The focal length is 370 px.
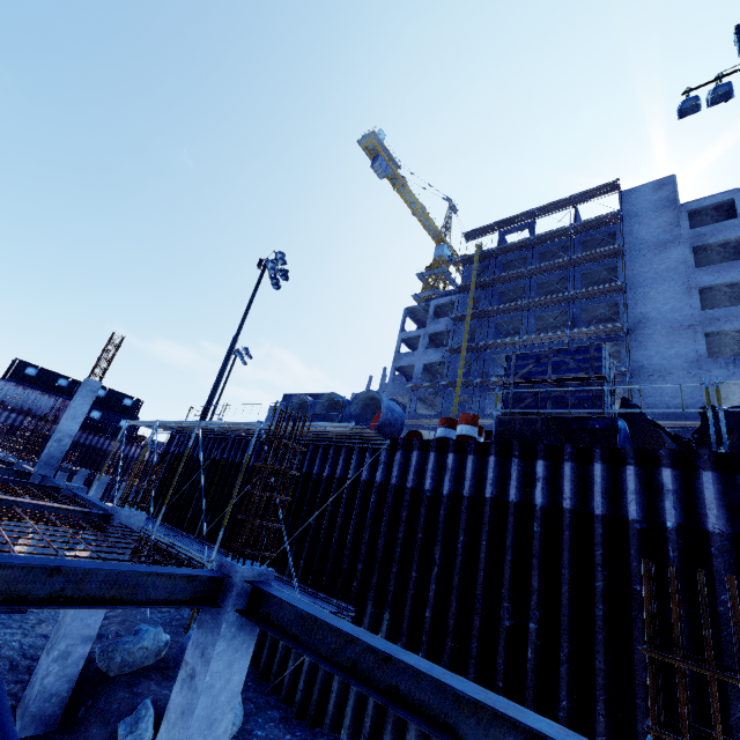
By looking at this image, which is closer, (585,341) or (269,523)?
(269,523)

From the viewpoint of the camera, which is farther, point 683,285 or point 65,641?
point 683,285

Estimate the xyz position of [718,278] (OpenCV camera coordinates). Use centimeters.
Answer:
(2632, -694, 2794)

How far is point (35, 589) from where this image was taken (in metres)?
3.67

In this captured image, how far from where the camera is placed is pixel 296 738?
768 cm

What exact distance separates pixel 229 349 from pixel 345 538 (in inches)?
566

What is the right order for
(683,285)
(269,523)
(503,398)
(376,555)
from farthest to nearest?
(683,285) → (503,398) → (376,555) → (269,523)

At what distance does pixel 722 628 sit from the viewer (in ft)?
16.7

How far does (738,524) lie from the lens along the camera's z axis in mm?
5520

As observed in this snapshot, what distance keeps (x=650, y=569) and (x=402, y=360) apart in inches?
1656

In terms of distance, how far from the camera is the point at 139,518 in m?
8.51

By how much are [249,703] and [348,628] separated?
23.2ft

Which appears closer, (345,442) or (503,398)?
(503,398)

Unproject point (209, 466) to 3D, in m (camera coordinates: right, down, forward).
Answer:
(-6.64, 4.01, 15.35)

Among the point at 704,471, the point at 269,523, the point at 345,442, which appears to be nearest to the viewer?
the point at 269,523

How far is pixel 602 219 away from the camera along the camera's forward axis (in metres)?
34.8

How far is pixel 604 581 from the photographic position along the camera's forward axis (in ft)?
20.0

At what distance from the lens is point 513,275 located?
3856 cm

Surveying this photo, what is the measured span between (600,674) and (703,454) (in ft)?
12.4

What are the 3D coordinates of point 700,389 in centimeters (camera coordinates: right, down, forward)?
(2295, 133, 2572)

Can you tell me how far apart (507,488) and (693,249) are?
3557 centimetres

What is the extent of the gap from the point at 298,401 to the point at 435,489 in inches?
269

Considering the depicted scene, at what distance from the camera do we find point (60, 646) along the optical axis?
24.0 ft
